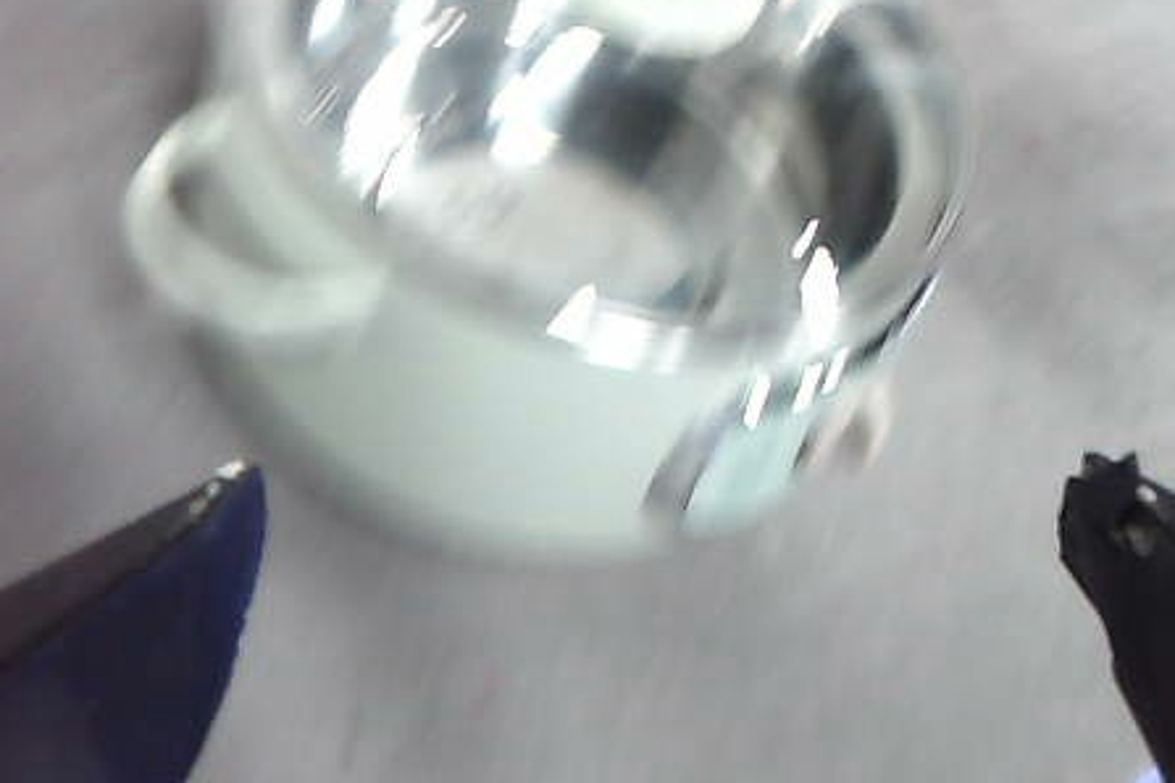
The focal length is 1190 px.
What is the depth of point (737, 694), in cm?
39.9
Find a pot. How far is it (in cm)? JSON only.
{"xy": [524, 340], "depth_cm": 29.8}
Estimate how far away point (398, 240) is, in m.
0.301
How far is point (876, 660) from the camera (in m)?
0.421
